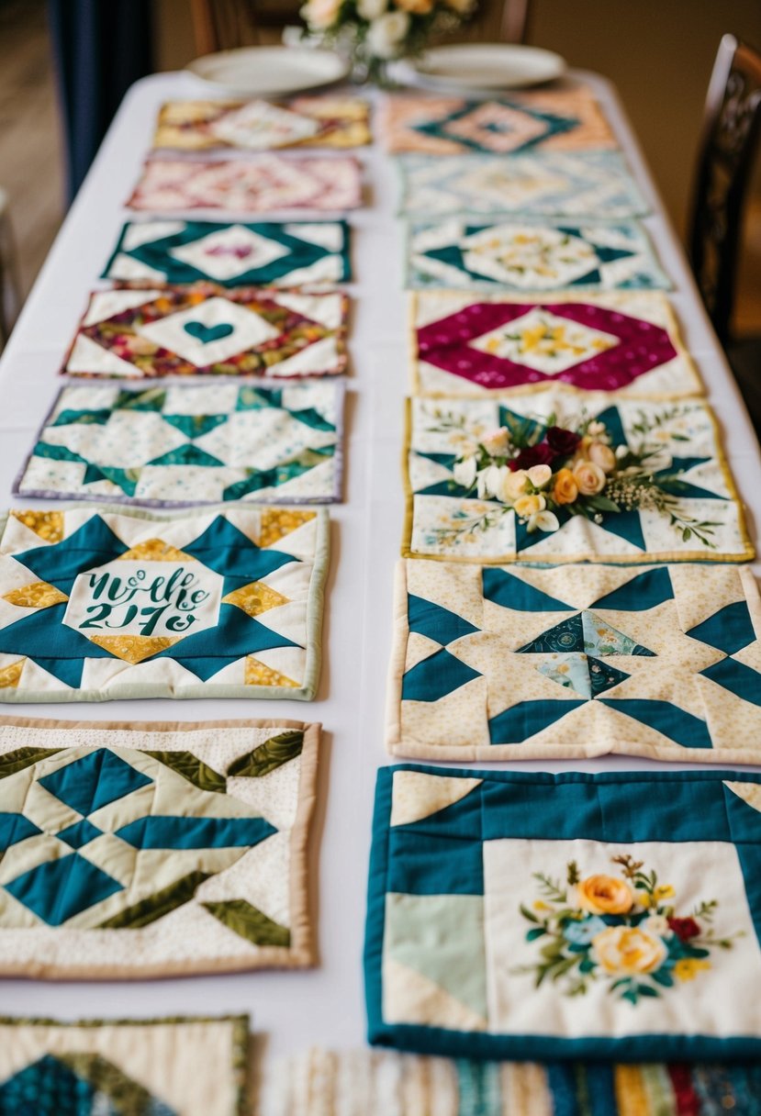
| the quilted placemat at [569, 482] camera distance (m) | 1.792 |
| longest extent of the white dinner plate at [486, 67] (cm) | 28.8 |
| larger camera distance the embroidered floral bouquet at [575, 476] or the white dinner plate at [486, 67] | white dinner plate |
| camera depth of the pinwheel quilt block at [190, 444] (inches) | 74.9 |
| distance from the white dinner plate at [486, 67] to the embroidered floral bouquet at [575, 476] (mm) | 1345 |
